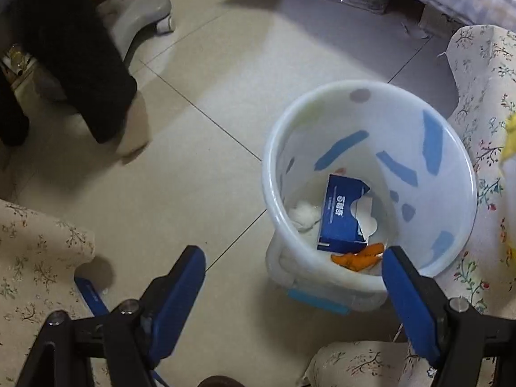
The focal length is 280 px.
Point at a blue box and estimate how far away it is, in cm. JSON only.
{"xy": [340, 233], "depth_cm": 34.2}
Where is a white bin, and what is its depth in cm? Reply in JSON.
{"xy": [375, 132], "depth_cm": 29.9}
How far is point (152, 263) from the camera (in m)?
0.463
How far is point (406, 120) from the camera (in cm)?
25.9
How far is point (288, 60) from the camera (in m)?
0.678
